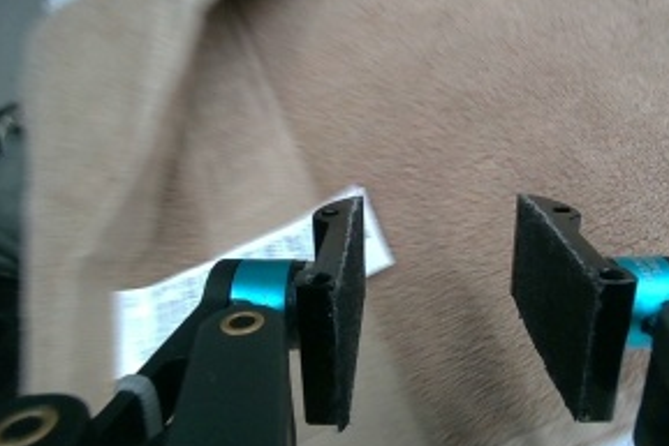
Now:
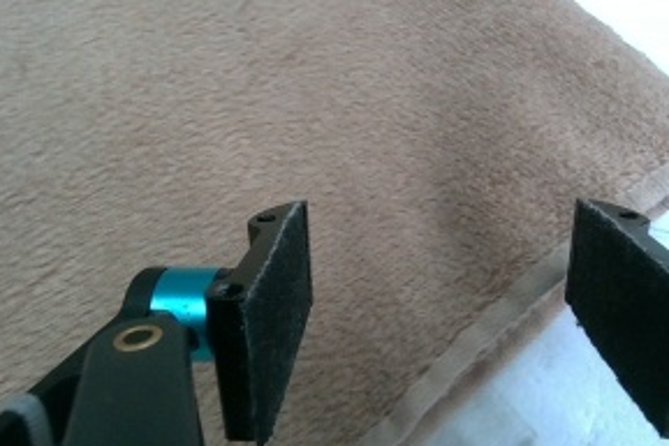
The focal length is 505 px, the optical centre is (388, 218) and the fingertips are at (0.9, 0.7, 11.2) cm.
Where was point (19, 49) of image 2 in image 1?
[447, 8]
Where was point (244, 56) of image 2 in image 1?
[632, 17]
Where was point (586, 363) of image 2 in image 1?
out of view
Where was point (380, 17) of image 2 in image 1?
out of view
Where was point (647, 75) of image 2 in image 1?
out of view
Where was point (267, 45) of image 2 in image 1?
[654, 8]
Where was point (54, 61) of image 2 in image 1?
[474, 15]
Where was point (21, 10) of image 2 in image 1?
out of view
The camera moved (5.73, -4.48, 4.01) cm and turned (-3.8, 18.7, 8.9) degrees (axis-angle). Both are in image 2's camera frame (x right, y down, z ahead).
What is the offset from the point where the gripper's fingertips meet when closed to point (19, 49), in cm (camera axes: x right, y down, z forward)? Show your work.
Same point in image 1: (447, 8)
Lens distortion: small
Corrected for the turn = (447, 8) rotated by (3.8, -18.7, -8.9) degrees = (242, -33)
Disparity in x = 242 - 19 = 223 px
Pixels from centre = 242 - 388 = -146 px
Depth = (focal length × move right - pixels from centre × move ahead) / disparity = (505 × 5.73 - (-146) × 4.01) / 223 = (2893.65 - (-585.46)) / 223 = 3479.11 / 223 = 15.6 cm
Right of the camera = (x - centre x) × depth / focal length = (19 - 388) × 15.6 / 505 = -11.4 cm
Down from the camera = (y - centre y) × depth / focal length = (49 - 218) × 15.6 / 505 = -5.2 cm
Offset = (right, down, depth) - fingertips = (-11.4, -5.2, 15.6) - (0.9, 0.7, 11.2) = (-12.3, -5.9, 4.4) cm
Would closing now pinch that exact spot? no
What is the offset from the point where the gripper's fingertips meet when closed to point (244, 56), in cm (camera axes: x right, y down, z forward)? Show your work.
Same point in image 1: (632, 17)
Lens distortion: small
Corrected for the turn = (632, 17) rotated by (3.8, -18.7, -8.9) degrees = (422, -25)
Disparity in x = 422 - 244 = 178 px
Pixels from centre = 422 - 388 = 34 px
Depth = (focal length × move right - pixels from centre × move ahead) / disparity = (505 × 5.73 - 34 × 4.01) / 178 = (2893.65 - 136.34) / 178 = 2757.31 / 178 = 15.5 cm
Right of the camera = (x - centre x) × depth / focal length = (244 - 388) × 15.5 / 505 = -4.4 cm
Down from the camera = (y - centre y) × depth / focal length = (56 - 218) × 15.5 / 505 = -5.0 cm
Offset = (right, down, depth) - fingertips = (-4.4, -5.0, 15.5) - (0.9, 0.7, 11.2) = (-5.3, -5.7, 4.3) cm
Would closing now pinch that exact spot? no
